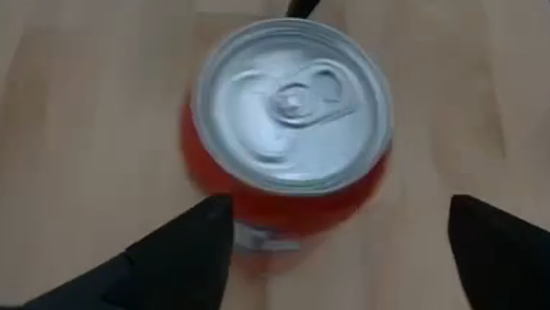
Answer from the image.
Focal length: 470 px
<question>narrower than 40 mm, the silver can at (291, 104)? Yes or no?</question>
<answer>No.</answer>
